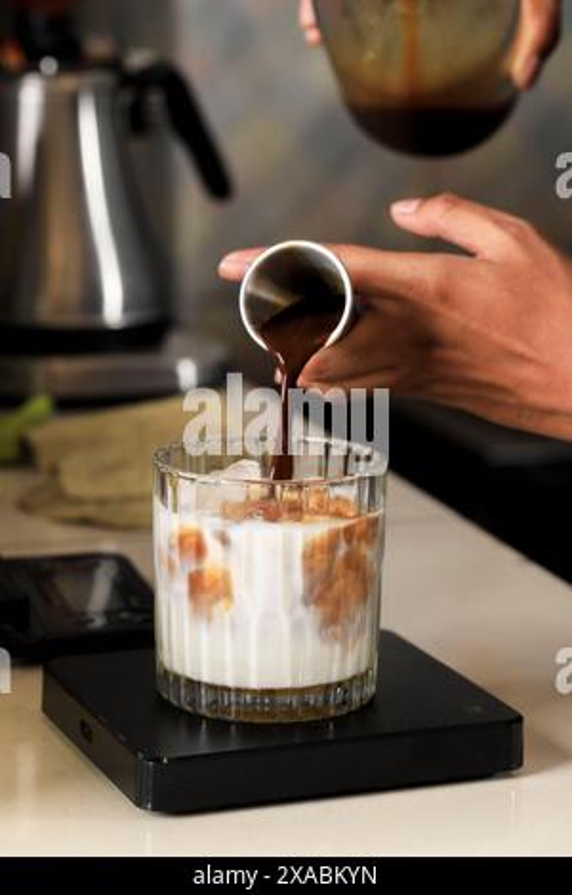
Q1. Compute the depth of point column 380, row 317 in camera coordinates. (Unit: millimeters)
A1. 1165 mm

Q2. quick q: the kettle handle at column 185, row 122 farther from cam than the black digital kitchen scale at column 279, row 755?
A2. Yes

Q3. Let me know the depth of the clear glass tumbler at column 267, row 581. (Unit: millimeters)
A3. 1052 mm

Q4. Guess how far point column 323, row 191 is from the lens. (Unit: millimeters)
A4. 2282 mm

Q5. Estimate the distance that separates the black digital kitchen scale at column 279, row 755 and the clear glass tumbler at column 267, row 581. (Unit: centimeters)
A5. 6.1 cm

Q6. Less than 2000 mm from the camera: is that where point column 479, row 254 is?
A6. Yes

